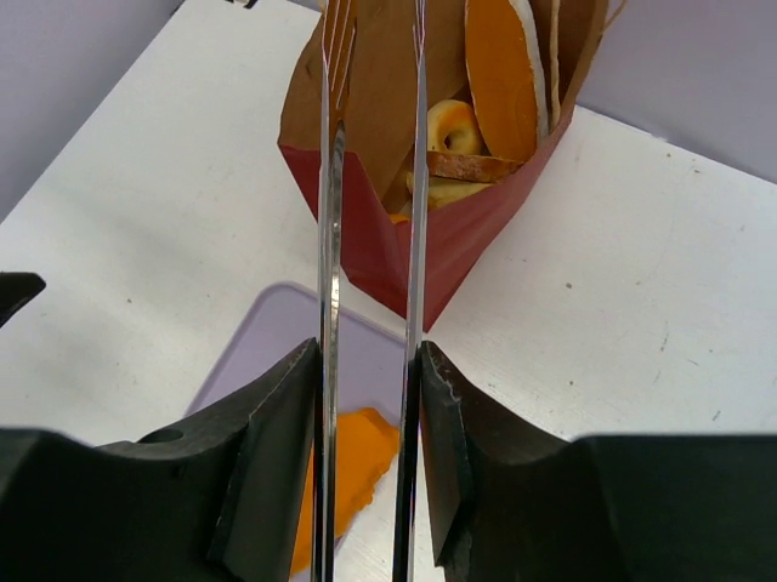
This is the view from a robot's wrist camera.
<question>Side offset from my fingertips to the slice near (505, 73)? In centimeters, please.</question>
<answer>Right: 12.3 cm.</answer>
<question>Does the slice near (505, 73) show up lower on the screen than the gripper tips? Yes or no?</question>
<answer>No.</answer>
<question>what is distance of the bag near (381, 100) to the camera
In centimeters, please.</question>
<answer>45.0 cm.</answer>
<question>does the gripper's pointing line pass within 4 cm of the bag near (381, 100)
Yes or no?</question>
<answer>No.</answer>
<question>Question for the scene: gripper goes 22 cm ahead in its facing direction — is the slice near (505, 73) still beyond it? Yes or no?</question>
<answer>Yes.</answer>
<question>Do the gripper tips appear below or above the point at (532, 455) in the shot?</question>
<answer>Above.</answer>
